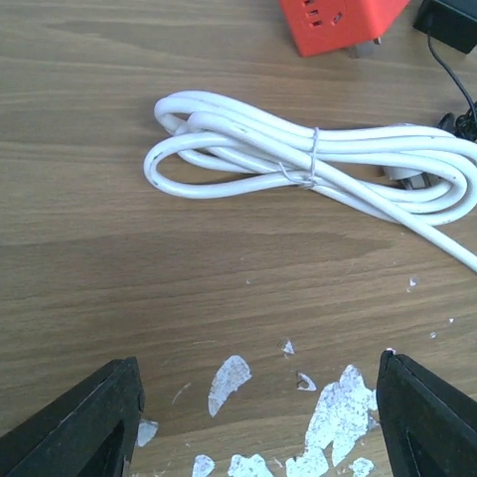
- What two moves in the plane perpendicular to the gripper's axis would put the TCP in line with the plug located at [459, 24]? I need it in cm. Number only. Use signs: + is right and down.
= +14.7, -9.5
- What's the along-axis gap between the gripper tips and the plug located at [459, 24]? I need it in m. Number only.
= 0.251
